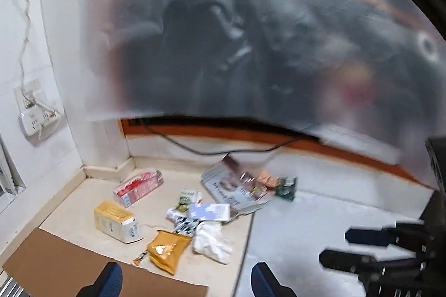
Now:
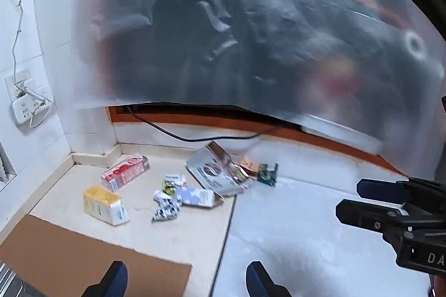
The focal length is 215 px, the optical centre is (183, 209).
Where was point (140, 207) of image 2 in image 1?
[154, 224]
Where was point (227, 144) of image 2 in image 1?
[244, 157]
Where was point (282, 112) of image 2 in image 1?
[299, 123]
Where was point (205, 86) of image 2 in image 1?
[220, 97]
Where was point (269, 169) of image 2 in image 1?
[287, 183]
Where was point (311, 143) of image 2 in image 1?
[330, 155]
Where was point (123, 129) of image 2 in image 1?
[136, 141]
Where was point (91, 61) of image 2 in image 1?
[101, 71]
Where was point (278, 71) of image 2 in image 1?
[295, 80]
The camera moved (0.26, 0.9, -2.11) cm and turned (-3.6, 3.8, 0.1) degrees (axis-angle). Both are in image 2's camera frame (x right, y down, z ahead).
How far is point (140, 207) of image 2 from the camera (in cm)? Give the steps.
Match in image 1: (154, 224)
Lens distortion: small
Without the rotation = (154, 224) rotated by (3.6, -3.8, -0.1) degrees = (139, 211)
Parallax in y = 211 - 207 = 4 px, too small to triangulate
Depth ≈ 49.0 cm
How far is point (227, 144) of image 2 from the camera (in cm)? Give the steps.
Match in image 1: (244, 157)
Lens distortion: small
Without the rotation = (244, 157) rotated by (3.6, -3.8, -0.1) degrees = (230, 143)
Parallax in x = 230 - 227 = 3 px, too small to triangulate
Depth ≈ 53.5 cm
